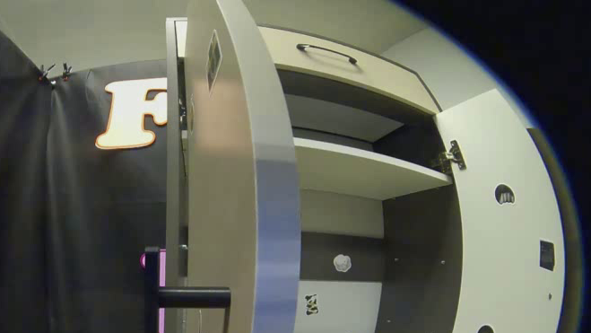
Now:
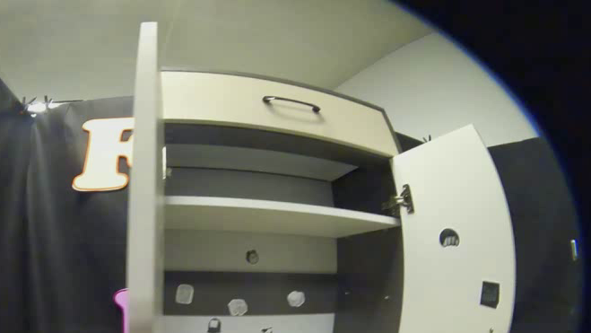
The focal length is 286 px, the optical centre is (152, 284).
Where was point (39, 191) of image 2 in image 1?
[60, 153]
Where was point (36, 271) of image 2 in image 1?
[57, 235]
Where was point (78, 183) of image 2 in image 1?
[102, 142]
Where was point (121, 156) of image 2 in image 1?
[147, 114]
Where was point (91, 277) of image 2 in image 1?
[116, 242]
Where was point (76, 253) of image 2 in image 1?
[101, 215]
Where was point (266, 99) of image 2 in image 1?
[301, 46]
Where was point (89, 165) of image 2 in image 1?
[113, 124]
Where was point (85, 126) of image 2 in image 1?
[108, 88]
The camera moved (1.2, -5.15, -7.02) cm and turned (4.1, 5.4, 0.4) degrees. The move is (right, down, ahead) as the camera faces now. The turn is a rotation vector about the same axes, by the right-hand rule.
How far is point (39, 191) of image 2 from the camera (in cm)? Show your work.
Same point in image 1: (60, 153)
Lens distortion: too large to triangulate
Depth by eye ≈ 76.1 cm
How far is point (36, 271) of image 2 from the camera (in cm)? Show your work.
Same point in image 1: (57, 235)
Lens distortion: too large to triangulate
Depth by eye ≈ 75.6 cm
